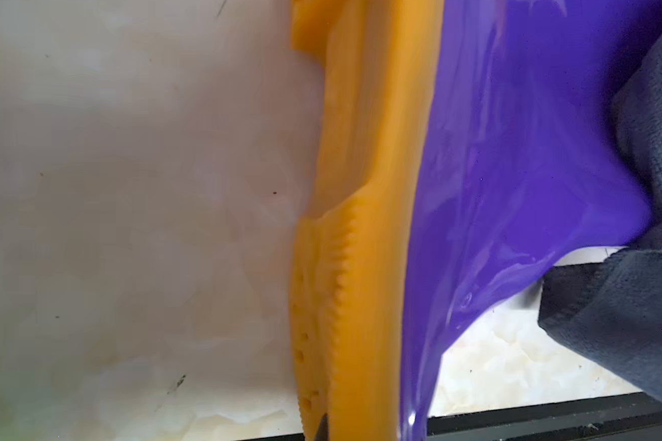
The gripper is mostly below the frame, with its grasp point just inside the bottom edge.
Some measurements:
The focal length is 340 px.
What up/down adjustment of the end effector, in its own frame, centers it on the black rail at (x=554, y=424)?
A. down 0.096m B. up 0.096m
A. down 0.096m
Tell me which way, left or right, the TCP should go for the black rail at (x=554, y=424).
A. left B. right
B. right
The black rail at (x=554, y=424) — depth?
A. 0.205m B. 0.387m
A. 0.205m
